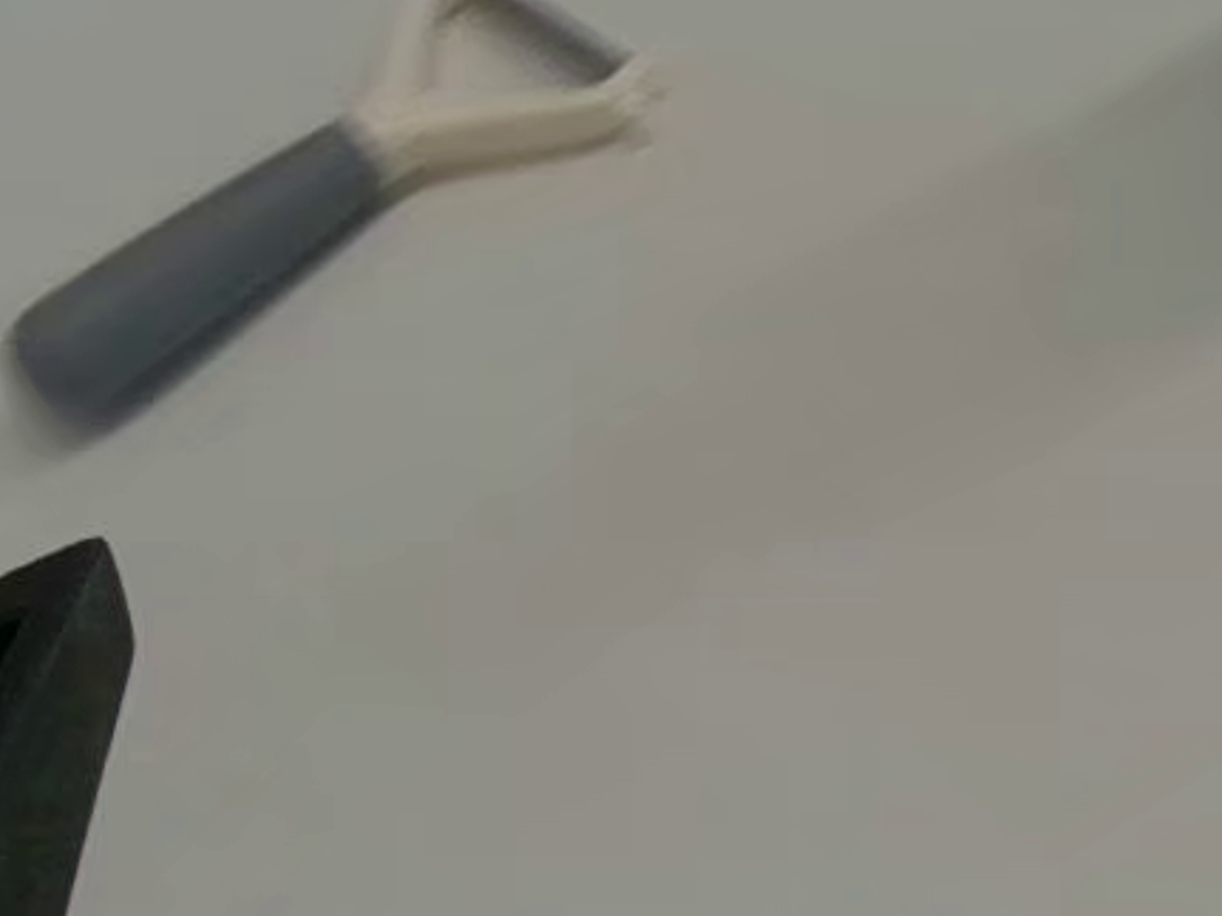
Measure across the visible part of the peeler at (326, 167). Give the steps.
Physical size ≈ 14.2 cm
Opposite edges: (11, 345), (585, 22)
Size in the image = sqrt((585 - 11)^2 + (345 - 22)^2) = 659 px
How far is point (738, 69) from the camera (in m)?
0.395
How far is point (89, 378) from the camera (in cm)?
35.6
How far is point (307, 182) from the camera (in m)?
0.371
